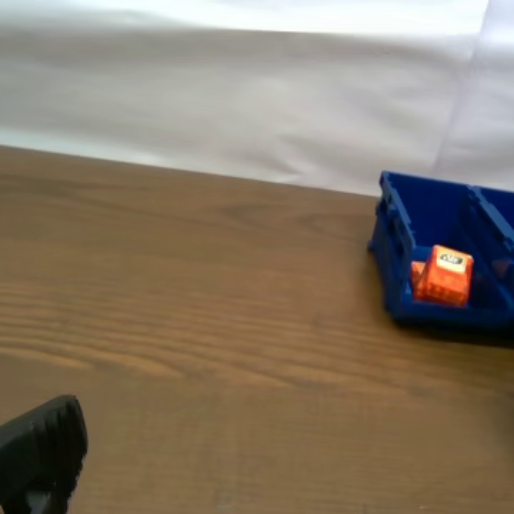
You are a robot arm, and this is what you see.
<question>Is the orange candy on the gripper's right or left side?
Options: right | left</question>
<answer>right</answer>
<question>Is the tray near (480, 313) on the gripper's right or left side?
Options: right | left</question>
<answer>right</answer>
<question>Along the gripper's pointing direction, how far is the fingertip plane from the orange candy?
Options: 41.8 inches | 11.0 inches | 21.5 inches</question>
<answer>11.0 inches</answer>
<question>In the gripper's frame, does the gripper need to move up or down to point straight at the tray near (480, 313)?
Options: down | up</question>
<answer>down</answer>
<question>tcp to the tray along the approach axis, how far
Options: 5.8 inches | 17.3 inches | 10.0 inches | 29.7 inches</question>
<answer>10.0 inches</answer>
